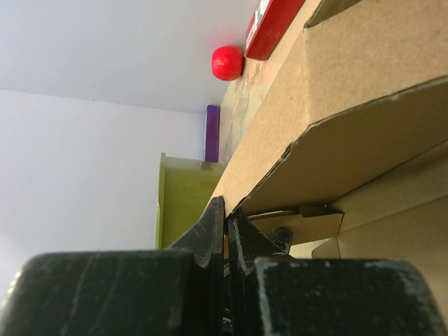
What distance separates point [305, 113] from the camera (cm)? 8.5 cm
Tell me the depth offset from point [354, 275] to the paper box at [364, 84]. Give it in cm. 4.6 cm
what is distance of point [431, 185] to the camera
Give it in cm. 16.8 cm
In three-dimensional space, how far apart are point [354, 275] and the paper box at [364, 84] (cm)? 6.3 cm
Does the camera see point [321, 106] at a greater distance than point [93, 52]? Write 1 for yes and 0 for no. 0
